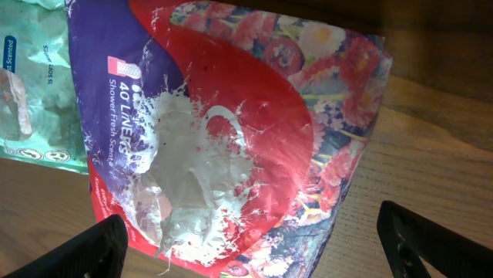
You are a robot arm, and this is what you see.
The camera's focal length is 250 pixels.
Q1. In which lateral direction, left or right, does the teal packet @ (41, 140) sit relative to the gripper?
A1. To grasp the teal packet @ (41, 140), the jaws have to slide left.

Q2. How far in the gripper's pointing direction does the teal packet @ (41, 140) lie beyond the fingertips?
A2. Only counting the approach direction, the teal packet @ (41, 140) is forward of the fingertip plane by 6 centimetres.

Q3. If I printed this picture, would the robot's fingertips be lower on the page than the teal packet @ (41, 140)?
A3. Yes.

